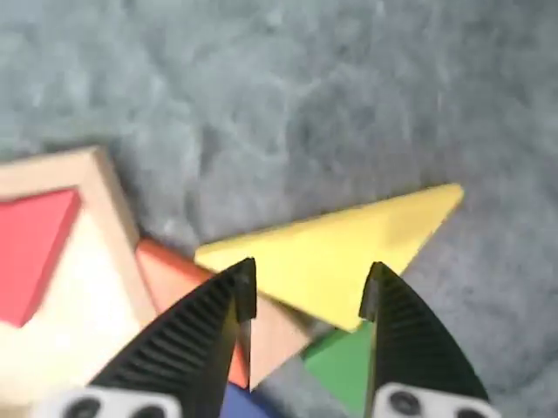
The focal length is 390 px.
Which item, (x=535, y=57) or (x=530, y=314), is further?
(x=530, y=314)

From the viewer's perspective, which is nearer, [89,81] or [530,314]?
[89,81]

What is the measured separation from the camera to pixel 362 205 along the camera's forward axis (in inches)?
5.61

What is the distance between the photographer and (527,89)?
124 mm

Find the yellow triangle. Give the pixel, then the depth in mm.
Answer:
(349, 244), 143 mm

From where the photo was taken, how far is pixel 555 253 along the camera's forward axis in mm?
148

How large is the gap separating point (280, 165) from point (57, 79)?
7.7 cm

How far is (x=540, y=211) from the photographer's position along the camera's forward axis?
141 millimetres

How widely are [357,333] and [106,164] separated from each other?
114 millimetres

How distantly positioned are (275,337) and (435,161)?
9.1 cm

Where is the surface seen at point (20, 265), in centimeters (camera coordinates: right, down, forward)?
(-9.2, 2.2, 14.4)

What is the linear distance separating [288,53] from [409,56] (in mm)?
37

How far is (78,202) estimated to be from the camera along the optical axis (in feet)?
0.458

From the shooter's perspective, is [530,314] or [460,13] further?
[530,314]

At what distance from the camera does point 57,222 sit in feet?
0.450

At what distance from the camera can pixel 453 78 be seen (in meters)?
0.124

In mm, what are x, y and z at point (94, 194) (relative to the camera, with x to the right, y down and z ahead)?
(-60, -3, 134)

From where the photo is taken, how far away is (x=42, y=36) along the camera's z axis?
12.3 centimetres
